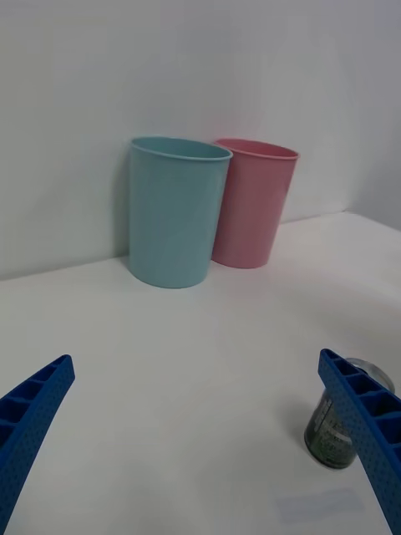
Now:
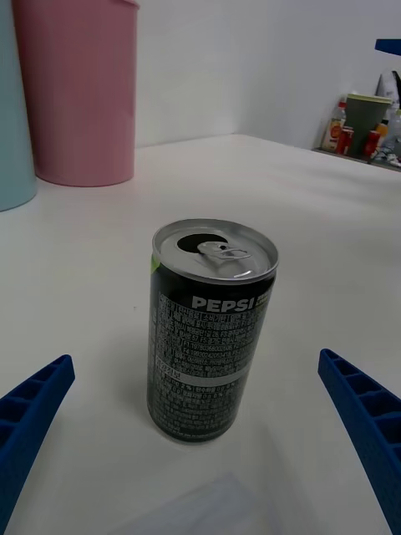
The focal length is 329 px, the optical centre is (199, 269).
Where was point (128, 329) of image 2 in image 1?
[286, 392]
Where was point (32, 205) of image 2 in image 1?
[208, 282]
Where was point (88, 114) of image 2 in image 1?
[252, 224]
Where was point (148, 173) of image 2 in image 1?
[279, 257]
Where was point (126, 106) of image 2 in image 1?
[277, 217]
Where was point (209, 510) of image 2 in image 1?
[341, 503]
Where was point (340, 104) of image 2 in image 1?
out of view
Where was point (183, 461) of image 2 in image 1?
[326, 475]
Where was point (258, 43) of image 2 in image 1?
[379, 139]
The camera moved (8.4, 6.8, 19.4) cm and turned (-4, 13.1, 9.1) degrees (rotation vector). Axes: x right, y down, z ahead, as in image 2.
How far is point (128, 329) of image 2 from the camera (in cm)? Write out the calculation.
In image 1: (286, 392)
Lens distortion: small
Without the rotation = (286, 392) rotated by (4, -13.1, -9.1) degrees = (223, 354)
Disparity in x = 223 - 128 = 95 px
Pixels from centre = 223 - 199 = 24 px
Depth = (focal length × move right - pixels from centre × move ahead) / disparity = (329 × 8.4 - 24 × 19.4) / 95 = (2763.6 - 465.6) / 95 = 2298 / 95 = 24.2 cm
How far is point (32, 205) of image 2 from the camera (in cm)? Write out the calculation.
In image 1: (208, 282)
Lens distortion: small
Without the rotation = (208, 282) rotated by (4, -13.1, -9.1) degrees = (132, 263)
Disparity in x = 132 - 32 = 100 px
Pixels from centre = 132 - 199 = -67 px
Depth = (focal length × move right - pixels from centre × move ahead) / disparity = (329 × 8.4 - (-67) × 19.4) / 100 = (2763.6 - (-1299.8)) / 100 = 4063.4 / 100 = 40.6 cm
